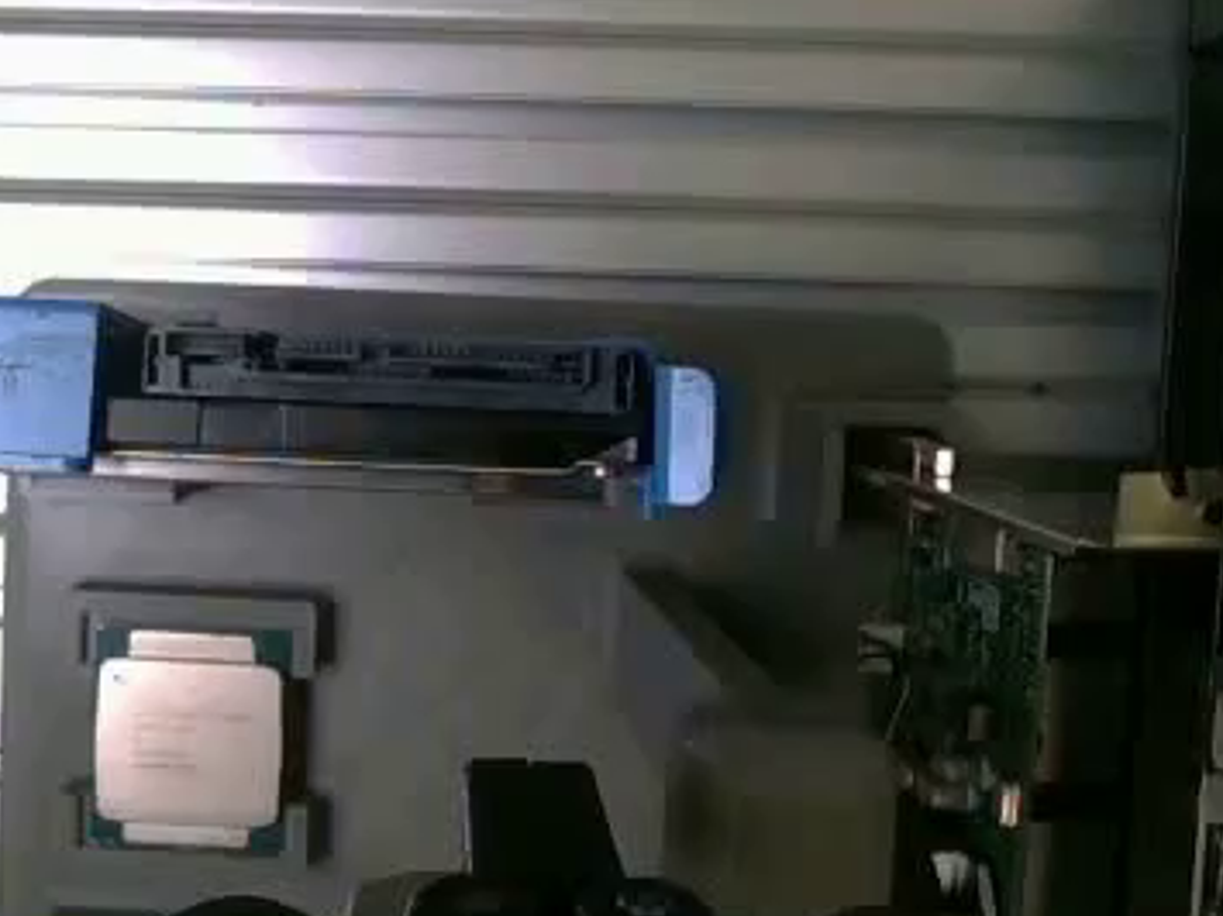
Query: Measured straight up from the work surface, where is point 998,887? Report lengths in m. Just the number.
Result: 0.080
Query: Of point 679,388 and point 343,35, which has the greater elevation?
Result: point 679,388
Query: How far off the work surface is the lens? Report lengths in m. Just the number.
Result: 0.322
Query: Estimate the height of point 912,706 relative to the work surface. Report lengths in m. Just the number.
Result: 0.049
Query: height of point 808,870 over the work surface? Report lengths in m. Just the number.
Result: 0.145
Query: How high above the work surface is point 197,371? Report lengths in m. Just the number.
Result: 0.154
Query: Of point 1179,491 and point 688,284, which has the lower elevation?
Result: point 688,284
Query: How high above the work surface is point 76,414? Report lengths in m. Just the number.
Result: 0.161
